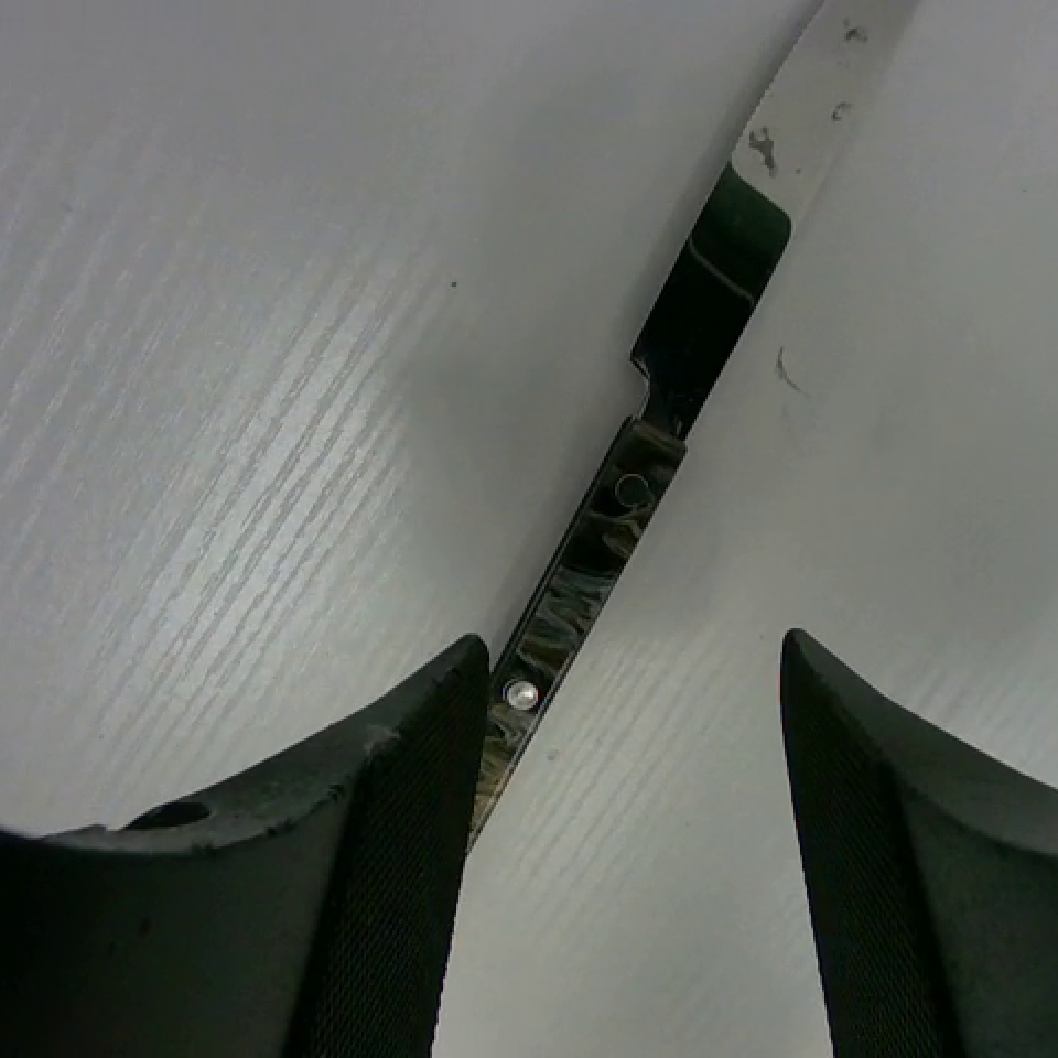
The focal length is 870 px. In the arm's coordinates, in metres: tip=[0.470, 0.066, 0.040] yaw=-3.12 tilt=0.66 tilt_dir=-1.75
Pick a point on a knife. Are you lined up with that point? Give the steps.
Knife: pixel (823, 87)
Where the gripper would land, going straight down: (612, 604)
Error right in the picture ≈ 0.040 m
Error up in the picture ≈ 0.095 m
Picture right, in the arm's axes = (cos(yaw), sin(yaw)) = (cos(-3.12), sin(-3.12)) = (-1.000, -0.022)
Picture up, in the arm's axes = (-sin(yaw), cos(yaw)) = (0.022, -1.000)
Move = error right · picture right + error up · picture up = 0.040 · (-1.000, -0.022) + 0.095 · (0.022, -1.000) = (-0.038, -0.096) m
Target = tip + move = (0.470, 0.066) + (-0.038, -0.096) = (0.432, -0.030) m
Length of the move = √((-0.038)² + (-0.096)²) = 0.103 m
Lined up (within 0.02 m)? 0.103 ≥ 0.02, so no
